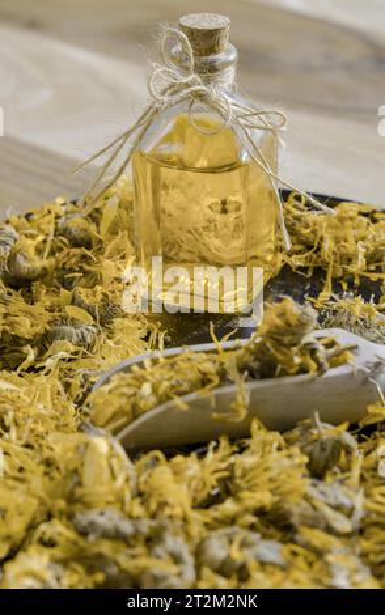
The longest side of the bottle neck is approximately three centimetres.
The camera is separated from the cork stopper by sixty-five centimetres.
Edge to edge, the glass bottle spans six centimetres.
From one end to the other, the glass bottle is roughly twelve centimetres.
